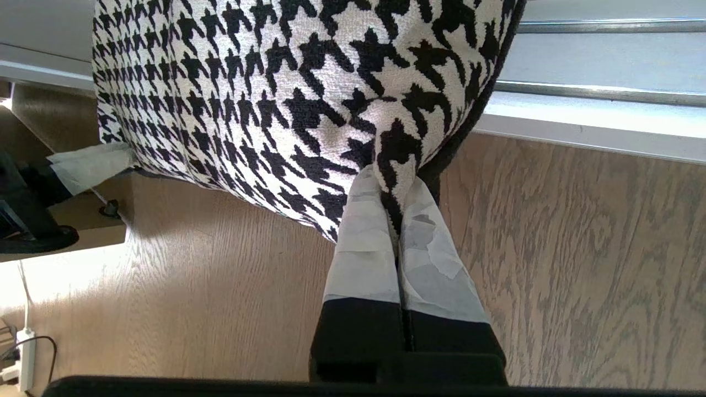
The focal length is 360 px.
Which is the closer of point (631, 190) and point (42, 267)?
point (631, 190)

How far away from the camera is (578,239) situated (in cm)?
30.5

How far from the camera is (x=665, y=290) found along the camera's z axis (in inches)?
11.07

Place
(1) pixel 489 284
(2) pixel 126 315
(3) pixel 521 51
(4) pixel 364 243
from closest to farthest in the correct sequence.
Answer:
(4) pixel 364 243, (3) pixel 521 51, (1) pixel 489 284, (2) pixel 126 315

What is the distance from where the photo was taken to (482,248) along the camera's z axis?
345 mm

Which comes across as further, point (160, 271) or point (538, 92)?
point (160, 271)

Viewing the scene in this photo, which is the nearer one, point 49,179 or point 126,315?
point 49,179

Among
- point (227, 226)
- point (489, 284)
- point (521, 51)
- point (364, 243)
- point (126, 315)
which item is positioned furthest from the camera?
point (126, 315)

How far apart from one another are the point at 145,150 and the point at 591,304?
401 millimetres

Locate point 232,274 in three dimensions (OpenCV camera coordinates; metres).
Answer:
(-0.192, 0.115, 0.549)

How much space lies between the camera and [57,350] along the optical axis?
1.028m

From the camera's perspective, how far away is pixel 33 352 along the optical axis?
114.1 centimetres

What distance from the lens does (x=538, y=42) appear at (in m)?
0.246

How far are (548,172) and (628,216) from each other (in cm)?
6.8

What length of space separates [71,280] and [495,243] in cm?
105.7

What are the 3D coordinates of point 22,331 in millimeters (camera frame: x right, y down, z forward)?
(-1113, 439, 1174)

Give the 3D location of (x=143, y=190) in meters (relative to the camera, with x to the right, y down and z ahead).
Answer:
(-0.400, -0.017, 0.664)

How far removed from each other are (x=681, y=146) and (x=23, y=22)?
2.128 ft

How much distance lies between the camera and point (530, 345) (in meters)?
0.337

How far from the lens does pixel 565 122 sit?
0.249m

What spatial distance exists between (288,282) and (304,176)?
360mm

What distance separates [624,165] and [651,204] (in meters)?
0.037

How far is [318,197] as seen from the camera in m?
0.150
